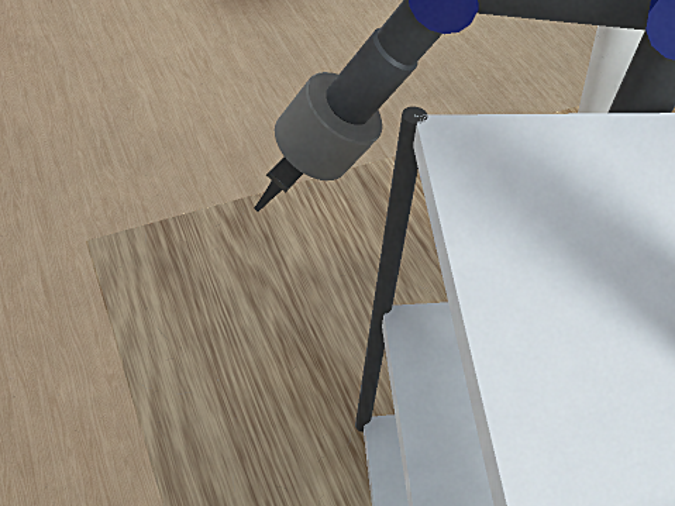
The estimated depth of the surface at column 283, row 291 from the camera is 0.831 m.
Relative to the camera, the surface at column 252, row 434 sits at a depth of 0.723 m.
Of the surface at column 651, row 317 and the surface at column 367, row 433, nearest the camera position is the surface at column 651, row 317.
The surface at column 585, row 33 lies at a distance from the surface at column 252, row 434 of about 2.257 m.
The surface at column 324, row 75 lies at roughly 0.620 m from the camera.
